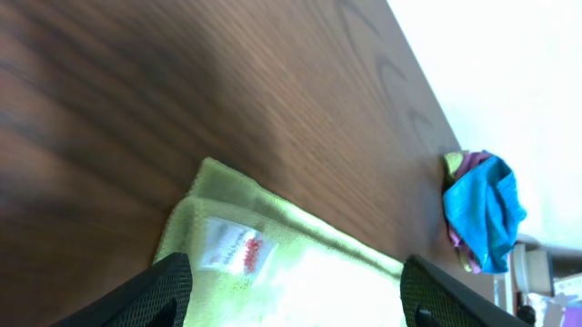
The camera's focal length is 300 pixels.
[request] Would the blue cloth at (484, 210) mostly fit inside a crop of the image's left half?
[reply] no
[request] Suppose a sheet of paper hides the photo's right half. Would most of the blue cloth at (484, 210) be hidden?
[reply] yes
